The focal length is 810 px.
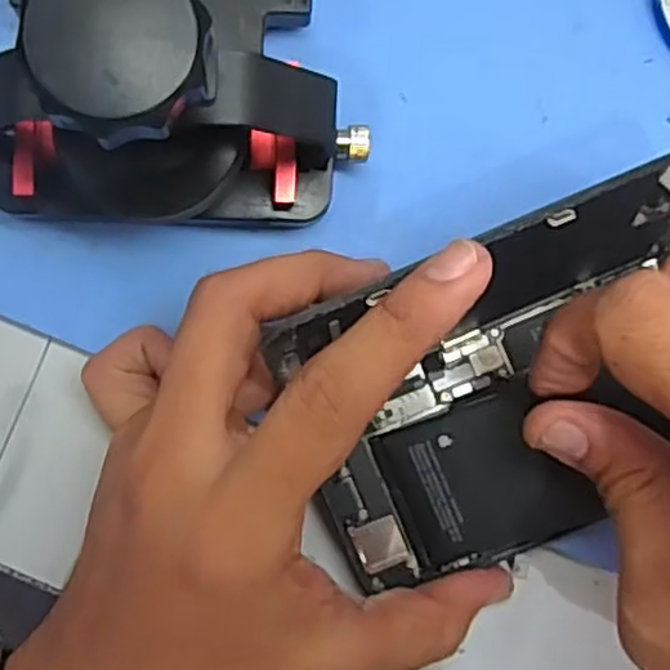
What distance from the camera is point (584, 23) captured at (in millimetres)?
282

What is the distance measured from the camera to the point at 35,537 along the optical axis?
265 mm

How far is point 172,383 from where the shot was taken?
209mm

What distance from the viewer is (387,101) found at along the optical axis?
0.896 ft

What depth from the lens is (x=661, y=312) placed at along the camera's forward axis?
187 millimetres

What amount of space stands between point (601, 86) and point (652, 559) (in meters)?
0.16

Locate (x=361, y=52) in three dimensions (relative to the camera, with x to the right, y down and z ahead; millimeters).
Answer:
(8, -96, 272)

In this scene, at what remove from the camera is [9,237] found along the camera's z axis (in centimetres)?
25.9

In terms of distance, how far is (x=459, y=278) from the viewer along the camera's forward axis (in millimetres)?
189

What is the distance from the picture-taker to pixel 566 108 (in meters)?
0.28

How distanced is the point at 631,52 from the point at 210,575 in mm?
219

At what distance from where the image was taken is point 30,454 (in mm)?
265

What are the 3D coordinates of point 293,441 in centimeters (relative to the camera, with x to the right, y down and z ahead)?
(-1.1, 2.4, 18.8)

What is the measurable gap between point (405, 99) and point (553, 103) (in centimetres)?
5.0

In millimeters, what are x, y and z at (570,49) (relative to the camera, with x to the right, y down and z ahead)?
(78, -97, 282)

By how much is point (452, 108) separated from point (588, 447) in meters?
0.12

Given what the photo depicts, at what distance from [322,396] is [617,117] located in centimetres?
16.1
